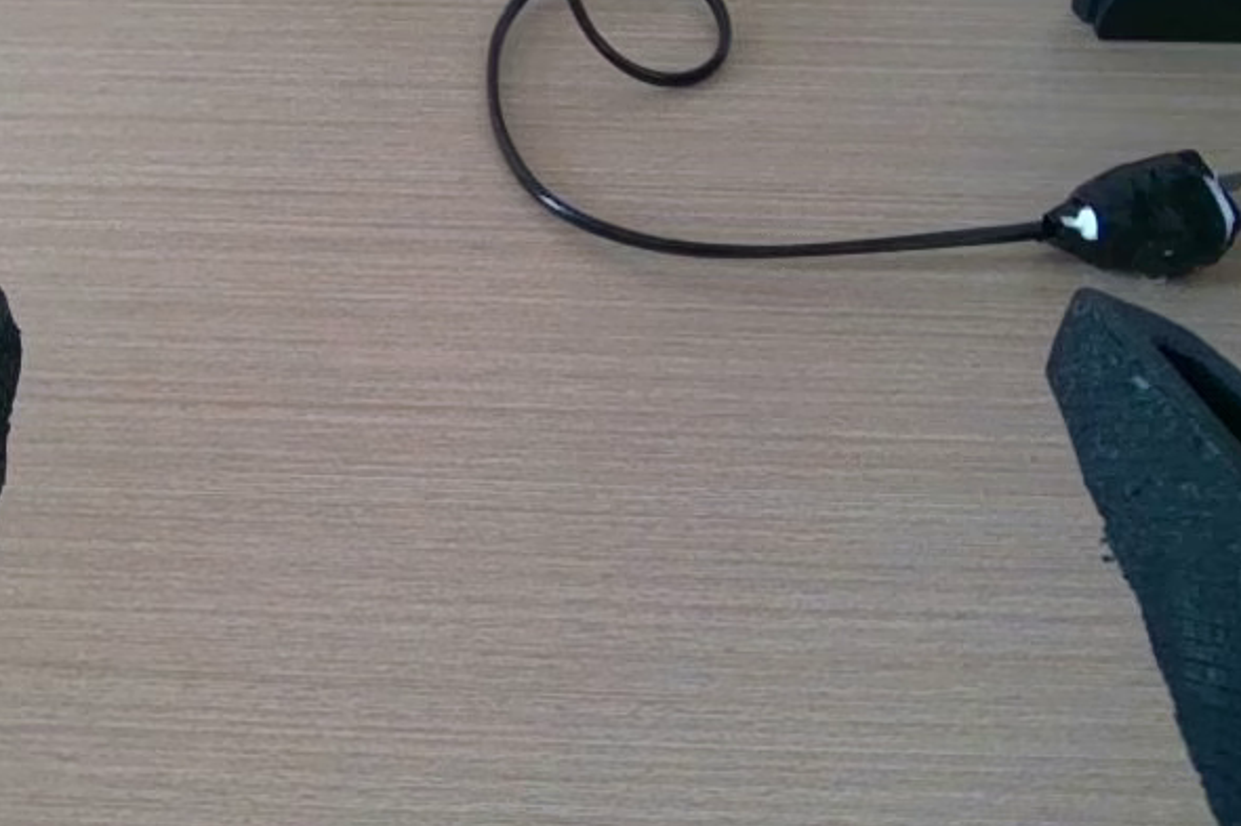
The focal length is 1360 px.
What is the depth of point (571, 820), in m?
0.264
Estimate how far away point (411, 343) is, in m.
0.331
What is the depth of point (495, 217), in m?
0.355
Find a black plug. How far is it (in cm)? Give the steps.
Location: (1149, 223)
Endpoints: (1130, 163), (1180, 276)
Apparent size = sqrt((1180 - 1130)^2 + (276 - 163)^2) = 124 px
Actual size ≈ 3.1 cm
Depth = focal length * actual size / apparent size = 1360 * 3.1 / 124 = 34.0 cm
